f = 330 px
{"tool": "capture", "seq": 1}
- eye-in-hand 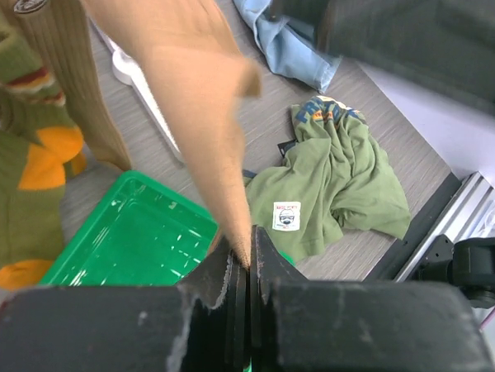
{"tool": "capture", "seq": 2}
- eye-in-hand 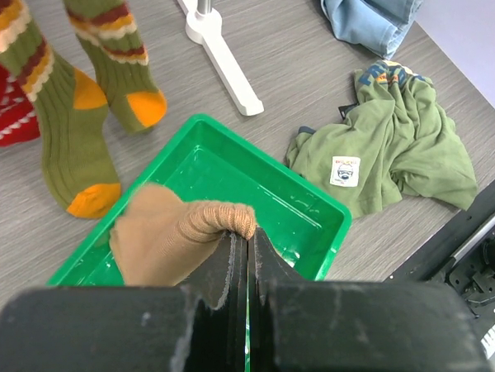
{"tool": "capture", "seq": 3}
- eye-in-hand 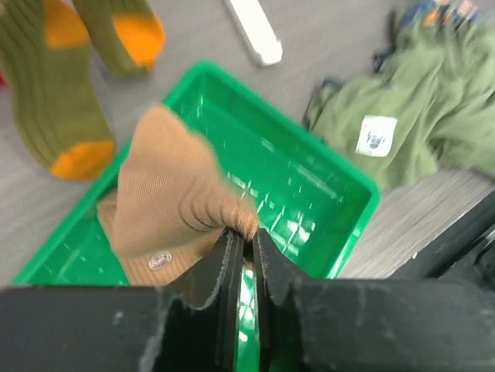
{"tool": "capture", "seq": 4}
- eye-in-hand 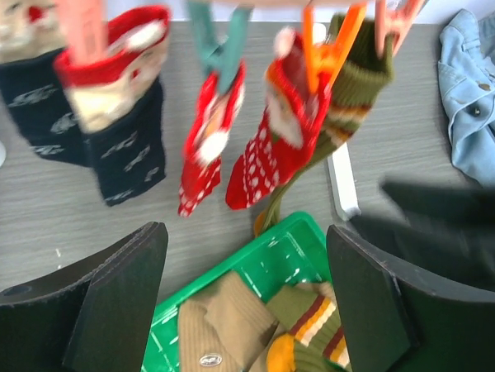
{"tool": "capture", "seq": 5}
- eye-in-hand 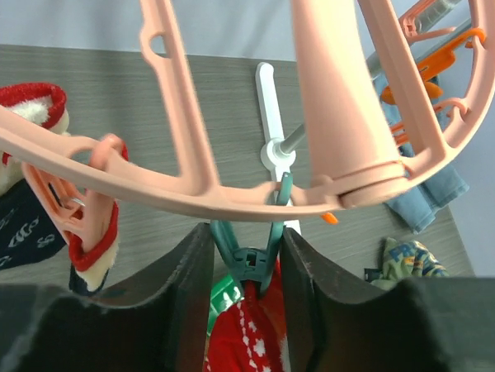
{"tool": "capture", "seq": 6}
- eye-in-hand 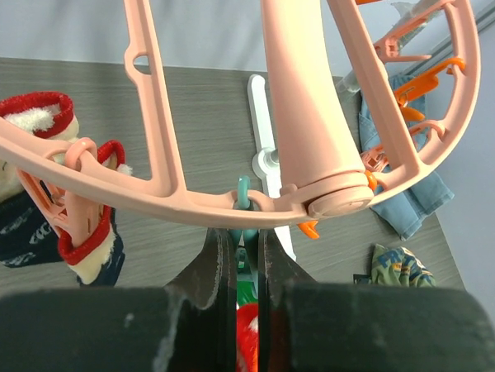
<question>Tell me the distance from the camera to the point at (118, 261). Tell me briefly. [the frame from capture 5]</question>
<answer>43.4 cm.</answer>
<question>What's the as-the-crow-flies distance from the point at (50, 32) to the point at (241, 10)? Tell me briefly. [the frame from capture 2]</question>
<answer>Roughly 31.2 cm.</answer>
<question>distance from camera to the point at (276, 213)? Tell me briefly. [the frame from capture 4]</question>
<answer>Around 46.2 cm.</answer>
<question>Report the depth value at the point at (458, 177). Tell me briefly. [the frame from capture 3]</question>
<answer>Estimated at 44.6 cm.</answer>
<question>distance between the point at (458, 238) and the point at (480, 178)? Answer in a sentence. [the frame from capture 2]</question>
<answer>My estimate is 12.8 cm.</answer>
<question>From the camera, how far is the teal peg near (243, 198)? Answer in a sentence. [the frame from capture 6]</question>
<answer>I'd say 12.4 cm.</answer>
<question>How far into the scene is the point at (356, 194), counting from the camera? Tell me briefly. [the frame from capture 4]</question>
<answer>Somewhere near 49.4 cm.</answer>
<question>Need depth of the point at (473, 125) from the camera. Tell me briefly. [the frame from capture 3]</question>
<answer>Close to 39.5 cm.</answer>
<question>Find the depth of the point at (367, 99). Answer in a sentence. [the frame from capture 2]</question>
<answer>It's about 53.3 cm away.</answer>
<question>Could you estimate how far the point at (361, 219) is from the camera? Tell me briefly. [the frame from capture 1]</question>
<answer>About 49.1 cm from the camera.</answer>
